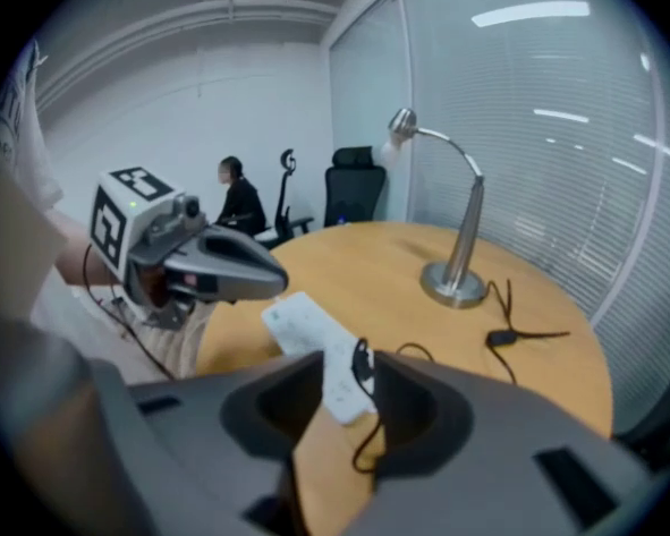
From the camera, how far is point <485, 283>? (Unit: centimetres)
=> roughly 35.2 cm
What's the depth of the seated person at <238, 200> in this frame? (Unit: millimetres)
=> roughly 1251 mm
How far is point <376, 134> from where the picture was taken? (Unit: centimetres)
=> roughly 103.8 cm
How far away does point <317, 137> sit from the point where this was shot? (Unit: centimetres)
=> roughly 168.3 cm
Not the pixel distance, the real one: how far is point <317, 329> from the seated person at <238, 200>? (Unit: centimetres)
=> roughly 141.7 cm
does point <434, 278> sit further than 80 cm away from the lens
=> no
